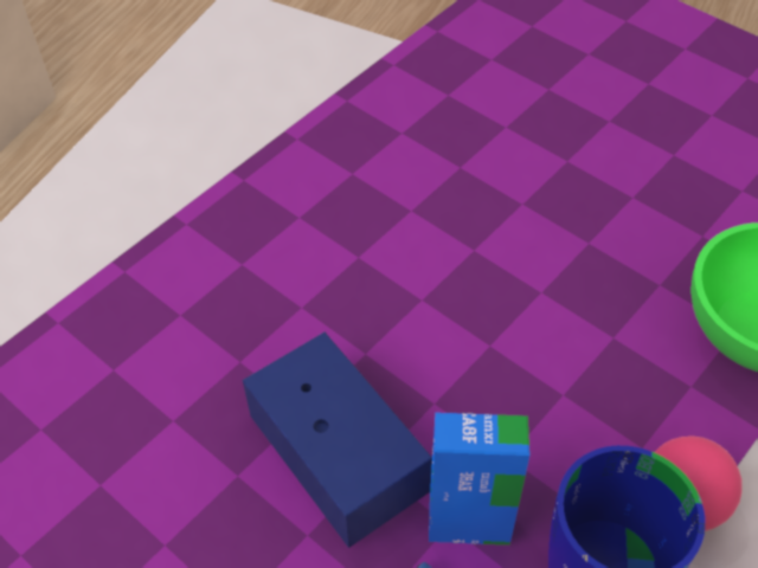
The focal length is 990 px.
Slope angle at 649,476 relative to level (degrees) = 88°
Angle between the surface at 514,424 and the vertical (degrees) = 90°
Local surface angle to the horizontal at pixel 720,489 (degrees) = 37°
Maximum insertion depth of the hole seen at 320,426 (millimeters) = 4 millimeters
